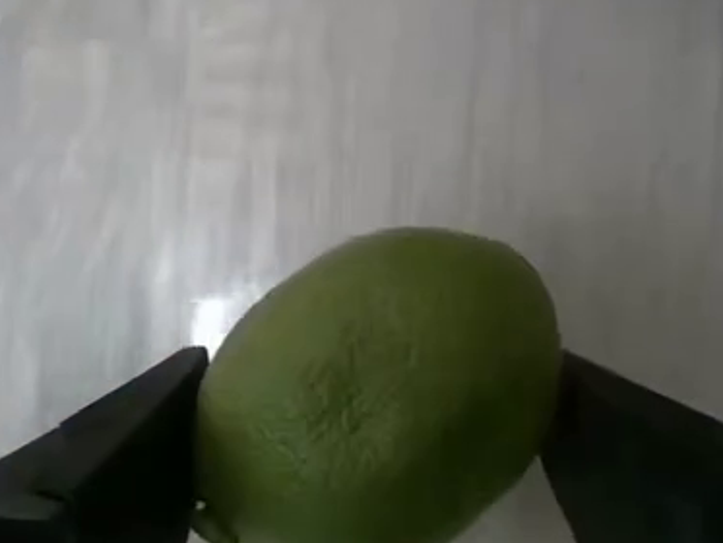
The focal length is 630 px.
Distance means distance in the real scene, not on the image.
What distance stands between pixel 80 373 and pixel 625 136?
0.12 m

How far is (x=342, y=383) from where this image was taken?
0.08 m

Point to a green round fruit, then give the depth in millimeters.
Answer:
(377, 398), 78 millimeters

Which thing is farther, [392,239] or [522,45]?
[522,45]

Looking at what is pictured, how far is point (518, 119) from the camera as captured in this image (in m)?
0.13

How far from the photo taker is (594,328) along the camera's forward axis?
124mm

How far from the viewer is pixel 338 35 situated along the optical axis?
0.432ft

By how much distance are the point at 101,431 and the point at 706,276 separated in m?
0.11

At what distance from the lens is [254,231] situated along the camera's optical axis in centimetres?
12.6

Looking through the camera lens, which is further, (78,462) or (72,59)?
(72,59)

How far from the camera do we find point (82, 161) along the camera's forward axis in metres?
0.13

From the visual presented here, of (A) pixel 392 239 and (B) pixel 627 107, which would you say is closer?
(A) pixel 392 239

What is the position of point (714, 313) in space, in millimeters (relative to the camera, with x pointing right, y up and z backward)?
(67, -8, -124)

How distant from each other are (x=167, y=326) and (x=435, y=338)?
0.07 m

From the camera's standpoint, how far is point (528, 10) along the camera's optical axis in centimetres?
13.2

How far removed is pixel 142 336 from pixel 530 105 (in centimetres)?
9.1

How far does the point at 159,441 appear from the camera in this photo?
0.257 feet

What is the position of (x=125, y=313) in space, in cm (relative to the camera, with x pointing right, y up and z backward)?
(-4.8, -0.8, -12.4)
